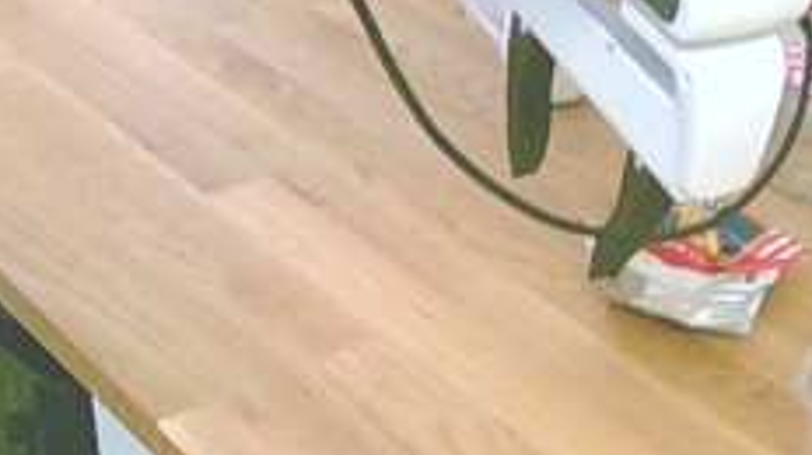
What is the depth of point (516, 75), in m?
0.702
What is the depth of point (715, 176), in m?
0.588
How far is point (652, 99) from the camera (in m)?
0.593
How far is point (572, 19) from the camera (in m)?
0.629
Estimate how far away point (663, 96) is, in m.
0.586
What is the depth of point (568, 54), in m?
0.640
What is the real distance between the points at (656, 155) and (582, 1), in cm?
8.1
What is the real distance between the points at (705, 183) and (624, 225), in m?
0.078
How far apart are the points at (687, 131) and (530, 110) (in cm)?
15.9
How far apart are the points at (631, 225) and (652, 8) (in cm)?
13.3
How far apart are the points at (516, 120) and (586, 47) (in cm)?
9.8
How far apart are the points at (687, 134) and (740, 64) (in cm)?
3.6
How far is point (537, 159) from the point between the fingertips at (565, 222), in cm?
4.1
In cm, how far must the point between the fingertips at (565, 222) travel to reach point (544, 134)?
4.8
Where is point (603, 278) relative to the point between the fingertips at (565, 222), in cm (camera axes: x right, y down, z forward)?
1.9, 3.3, -3.0
